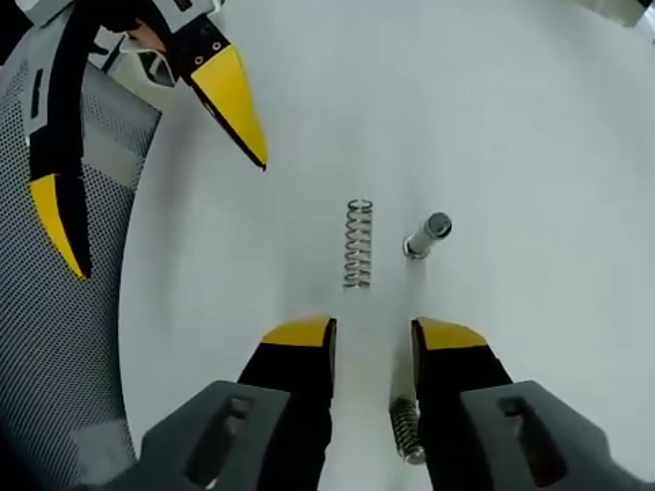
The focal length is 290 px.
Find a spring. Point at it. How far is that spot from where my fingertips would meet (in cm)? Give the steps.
Where the fingertips would meet: at (369, 334), depth ~ 12.5 cm
Spring: at (358, 217), depth ~ 18.1 cm
Ahead = object depth - fingertip depth = 18.1 - 12.5 = 5.6 cm
Right of the fingertips ~ -0.5 cm
Down from the fingertips ~ -5.3 cm
Distance = sqrt(ahead**2 + right**2 + down**2) = sqrt(5.6**2 + (-0.5)**2 + (-5.3)**2) = 7.7 cm
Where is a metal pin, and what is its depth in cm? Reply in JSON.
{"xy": [437, 225], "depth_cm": 11.8}
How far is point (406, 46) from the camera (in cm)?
23.9
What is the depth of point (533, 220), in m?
0.182
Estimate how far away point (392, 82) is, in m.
0.222
